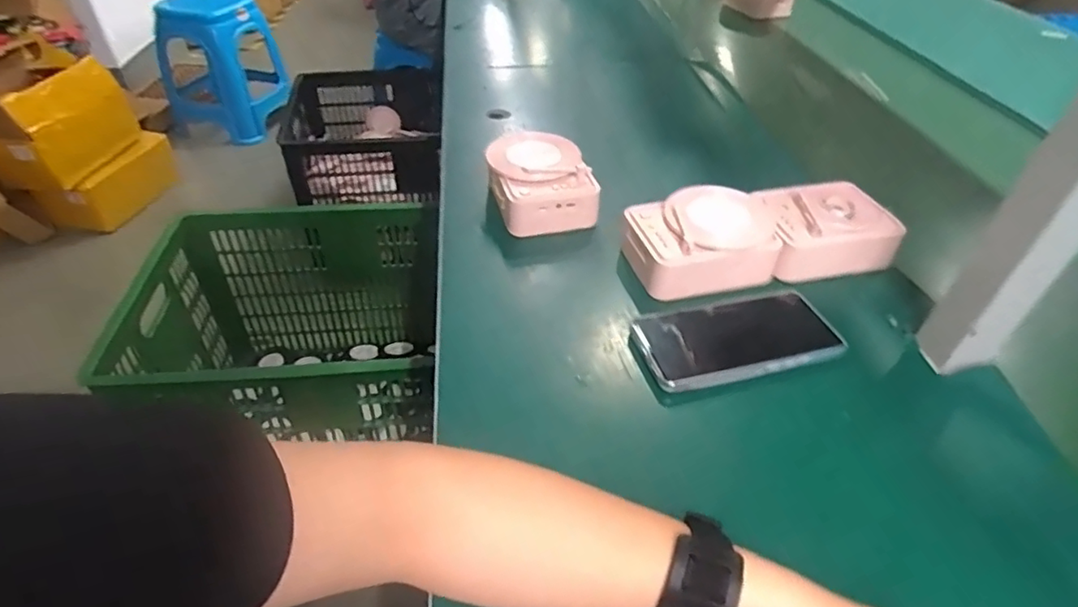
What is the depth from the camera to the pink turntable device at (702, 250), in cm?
55.7
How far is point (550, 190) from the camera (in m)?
0.608
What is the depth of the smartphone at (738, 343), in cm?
48.6
